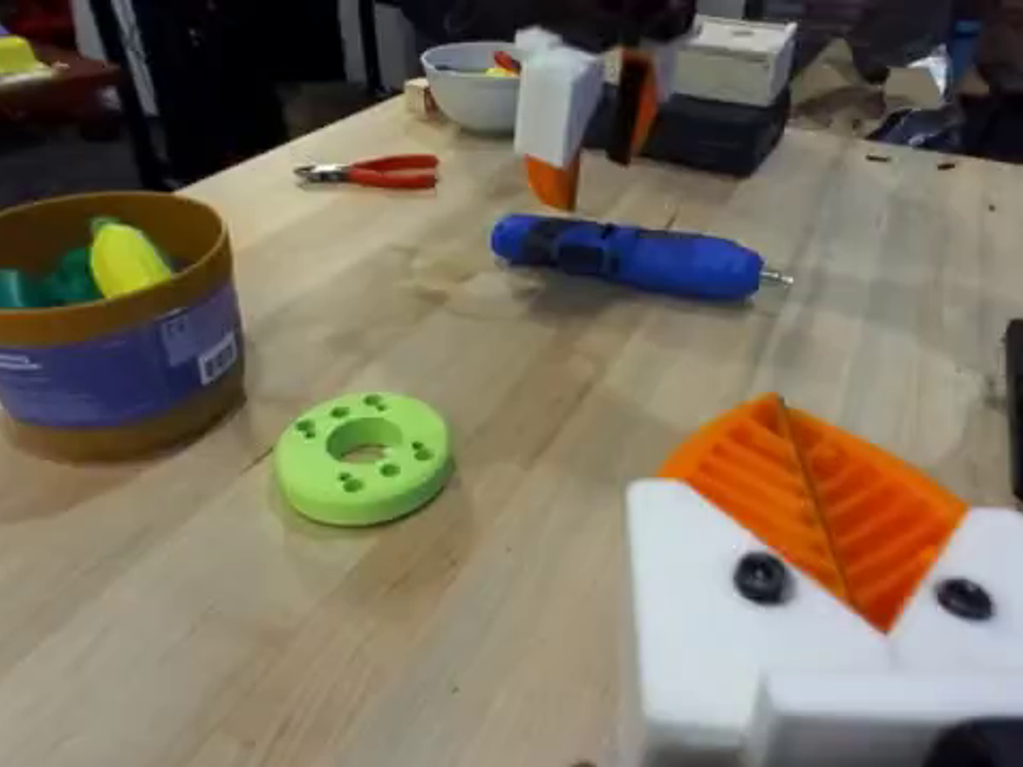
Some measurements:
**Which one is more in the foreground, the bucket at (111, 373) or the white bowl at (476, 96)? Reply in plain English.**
The bucket is the nearer one.

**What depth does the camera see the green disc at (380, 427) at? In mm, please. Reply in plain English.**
Close to 418 mm.

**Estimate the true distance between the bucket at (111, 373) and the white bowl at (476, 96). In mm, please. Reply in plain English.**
536 mm or so.

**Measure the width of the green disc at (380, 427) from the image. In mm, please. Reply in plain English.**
About 86 mm, judging by the image.

